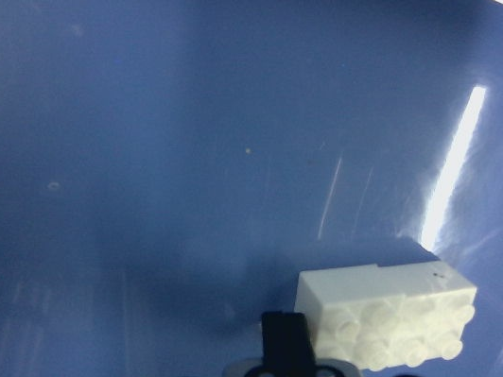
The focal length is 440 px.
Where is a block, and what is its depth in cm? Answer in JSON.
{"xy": [376, 317], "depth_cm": 14.9}
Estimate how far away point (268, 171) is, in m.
0.140
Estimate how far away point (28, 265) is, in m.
0.127
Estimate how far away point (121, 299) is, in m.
0.141
